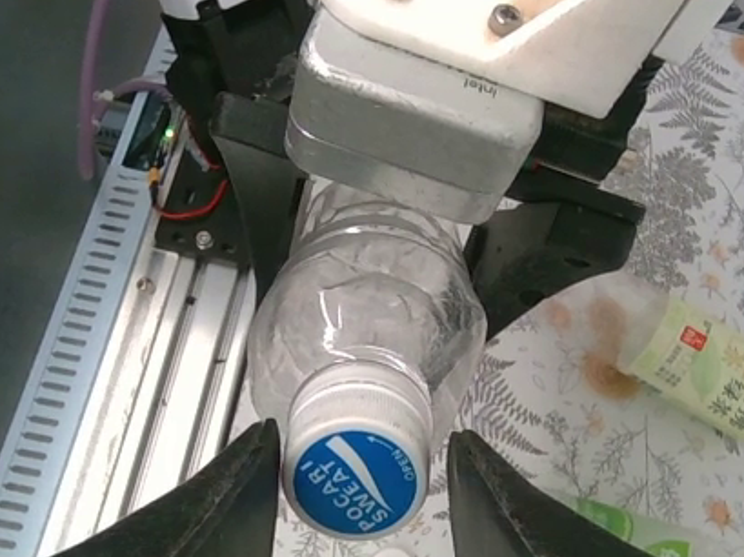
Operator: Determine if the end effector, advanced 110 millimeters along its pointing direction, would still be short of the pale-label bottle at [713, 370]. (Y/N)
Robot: Y.
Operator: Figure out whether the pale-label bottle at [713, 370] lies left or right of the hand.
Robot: Right!
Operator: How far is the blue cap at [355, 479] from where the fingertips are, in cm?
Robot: The fingertips are 1.0 centimeters from the blue cap at [355, 479].
